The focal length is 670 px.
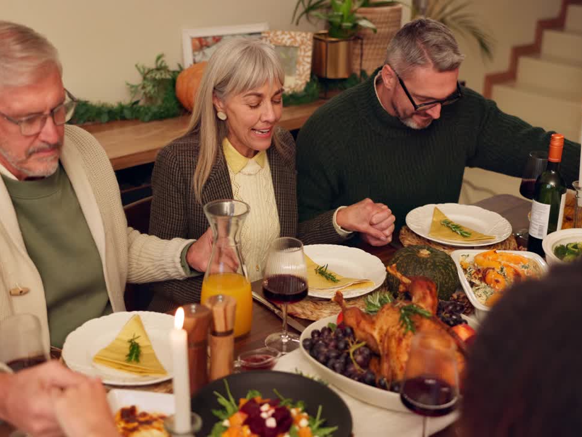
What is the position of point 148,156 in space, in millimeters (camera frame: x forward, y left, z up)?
(2794, 596, 258)

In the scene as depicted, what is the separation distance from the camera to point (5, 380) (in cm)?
107

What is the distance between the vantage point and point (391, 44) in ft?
7.68

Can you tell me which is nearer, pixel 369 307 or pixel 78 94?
pixel 369 307

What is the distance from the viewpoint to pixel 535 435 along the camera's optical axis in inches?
20.2

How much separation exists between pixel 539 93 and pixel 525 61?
16.4 inches

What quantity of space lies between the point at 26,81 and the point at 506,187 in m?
4.19

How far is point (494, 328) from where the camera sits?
53 cm

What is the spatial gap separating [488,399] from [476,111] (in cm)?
219

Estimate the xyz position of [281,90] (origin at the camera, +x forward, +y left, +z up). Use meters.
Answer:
(2.19, 0.03, 0.42)

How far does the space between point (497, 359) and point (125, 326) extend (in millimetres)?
1056

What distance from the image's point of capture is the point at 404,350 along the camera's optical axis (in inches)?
48.1

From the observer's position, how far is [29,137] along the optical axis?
153cm

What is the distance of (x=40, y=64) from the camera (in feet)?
4.86

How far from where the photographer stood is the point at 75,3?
2.92 meters

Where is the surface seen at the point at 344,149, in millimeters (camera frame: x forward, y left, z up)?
(2459, -195, 251)

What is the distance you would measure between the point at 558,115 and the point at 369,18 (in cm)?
229

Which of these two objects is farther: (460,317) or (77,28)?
(77,28)

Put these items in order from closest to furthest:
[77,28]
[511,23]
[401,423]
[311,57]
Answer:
[401,423]
[77,28]
[311,57]
[511,23]

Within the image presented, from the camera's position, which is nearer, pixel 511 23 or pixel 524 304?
pixel 524 304

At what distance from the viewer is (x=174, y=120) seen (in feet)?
10.5

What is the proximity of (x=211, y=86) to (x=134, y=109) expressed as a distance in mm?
1139

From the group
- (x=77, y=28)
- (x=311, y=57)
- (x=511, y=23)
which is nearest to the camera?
(x=77, y=28)
